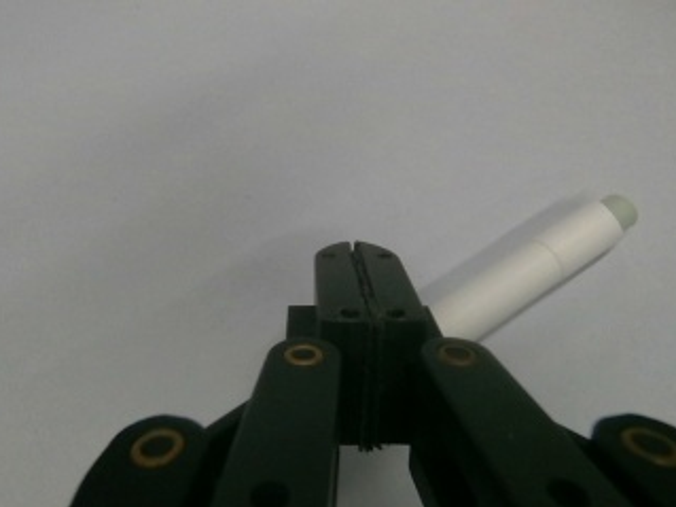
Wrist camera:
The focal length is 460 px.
<question>Work out how far the marker located at (x=535, y=264) is from the camera's viewpoint. Answer in mm. A rough figure will do.</question>
<answer>122mm.</answer>
<question>does the surface at (x=585, y=429) exceed 260mm in distance from the camera</question>
<answer>Nope.</answer>
<question>camera to the surface at (x=270, y=478) distance pls
Answer in mm. A rough figure will do.</question>
<answer>48mm.</answer>
<question>For this image, determine the depth of the surface at (x=54, y=444). Answer in mm. A rough figure will do.</question>
<answer>105mm.</answer>
<question>Depth-wise, the surface at (x=270, y=325) or the surface at (x=422, y=111): which comes first?</question>
<answer>The surface at (x=270, y=325).</answer>
<question>The surface at (x=350, y=401) vs the surface at (x=47, y=293), which is nearer the lens?</question>
<answer>The surface at (x=350, y=401).</answer>
<question>distance the marker located at (x=535, y=264) and the surface at (x=270, y=478)
Answer in mm. A rough figure will do.</question>
<answer>96mm.</answer>
